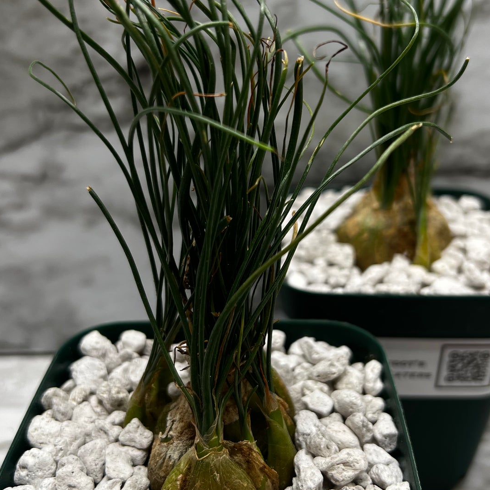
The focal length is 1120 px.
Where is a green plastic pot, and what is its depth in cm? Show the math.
Pixel: (436, 355)
Opposite edges: (436, 190), (465, 473)
Size in pixels = √((465 − 436)² + (473 − 190)²) = 284 px
Actual size ≈ 8.9 cm
Distance from the camera = focal length × actual size ÷ size in pixels = 1120 × 8.9 ÷ 284 = 35.1 cm
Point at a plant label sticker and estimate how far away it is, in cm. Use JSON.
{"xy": [446, 366], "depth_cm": 35.3}
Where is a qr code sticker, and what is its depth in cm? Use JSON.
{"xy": [466, 365], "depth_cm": 35.2}
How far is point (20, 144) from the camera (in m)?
0.399
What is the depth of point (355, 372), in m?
0.312
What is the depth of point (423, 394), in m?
0.357
